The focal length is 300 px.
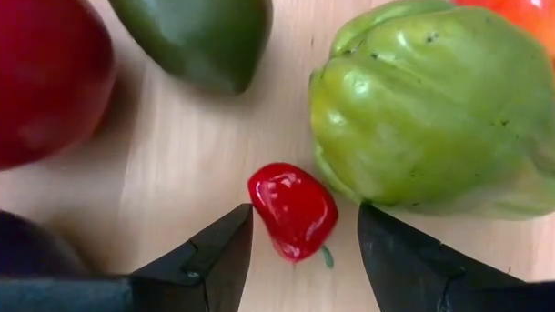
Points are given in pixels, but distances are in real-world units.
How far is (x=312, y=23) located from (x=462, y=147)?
0.296 feet

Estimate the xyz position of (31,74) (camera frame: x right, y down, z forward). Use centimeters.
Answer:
(-6.4, -2.1, 7.7)

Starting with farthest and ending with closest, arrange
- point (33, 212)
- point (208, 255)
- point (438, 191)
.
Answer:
point (33, 212), point (438, 191), point (208, 255)

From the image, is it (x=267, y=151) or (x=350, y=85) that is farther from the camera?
(x=267, y=151)

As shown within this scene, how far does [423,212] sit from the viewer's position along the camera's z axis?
0.315ft

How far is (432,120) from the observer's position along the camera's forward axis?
77mm

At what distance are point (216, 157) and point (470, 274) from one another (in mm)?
97

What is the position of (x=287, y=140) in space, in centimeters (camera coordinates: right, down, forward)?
(0.4, -0.7, 13.1)

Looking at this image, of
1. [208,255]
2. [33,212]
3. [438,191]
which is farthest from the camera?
[33,212]

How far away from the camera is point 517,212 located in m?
0.098

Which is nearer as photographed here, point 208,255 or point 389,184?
point 208,255

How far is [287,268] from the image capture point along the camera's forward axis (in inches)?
4.96

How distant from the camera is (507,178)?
0.082m

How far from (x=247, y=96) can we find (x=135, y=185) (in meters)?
0.060

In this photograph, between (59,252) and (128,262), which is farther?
(128,262)

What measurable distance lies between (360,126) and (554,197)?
0.067m

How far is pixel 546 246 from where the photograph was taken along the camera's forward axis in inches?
5.52

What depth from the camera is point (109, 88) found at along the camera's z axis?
0.103 metres

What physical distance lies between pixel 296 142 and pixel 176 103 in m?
0.054

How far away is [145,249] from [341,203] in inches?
3.36

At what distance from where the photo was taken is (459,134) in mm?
76

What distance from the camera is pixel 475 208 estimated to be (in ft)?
0.310

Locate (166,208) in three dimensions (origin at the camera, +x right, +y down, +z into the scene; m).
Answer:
(-0.046, 0.022, 0.122)
